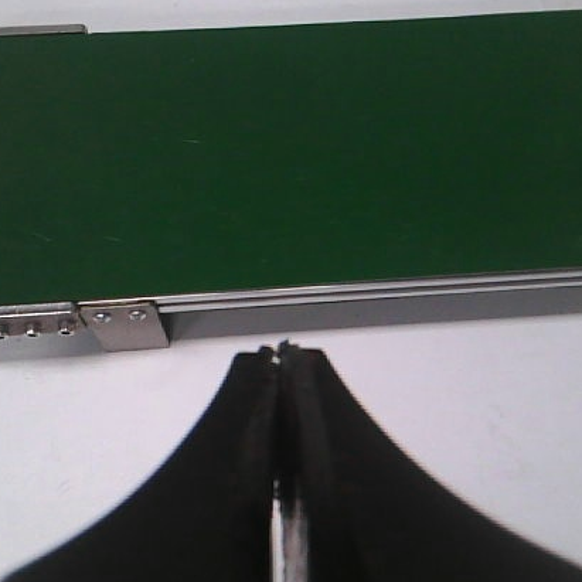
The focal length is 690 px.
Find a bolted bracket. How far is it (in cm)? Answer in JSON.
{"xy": [123, 324], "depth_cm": 32.9}
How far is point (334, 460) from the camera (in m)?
0.080
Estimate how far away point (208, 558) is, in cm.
6.0
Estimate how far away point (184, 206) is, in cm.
32.8
